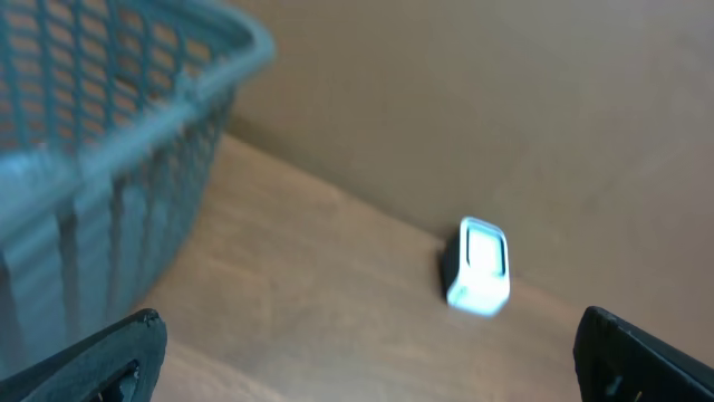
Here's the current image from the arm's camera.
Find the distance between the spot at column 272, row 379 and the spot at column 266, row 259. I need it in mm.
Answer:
160
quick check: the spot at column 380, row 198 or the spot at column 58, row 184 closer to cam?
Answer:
spot at column 58, row 184
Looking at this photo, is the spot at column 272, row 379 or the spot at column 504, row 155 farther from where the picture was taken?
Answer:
spot at column 504, row 155
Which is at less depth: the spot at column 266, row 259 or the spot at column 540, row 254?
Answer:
spot at column 266, row 259
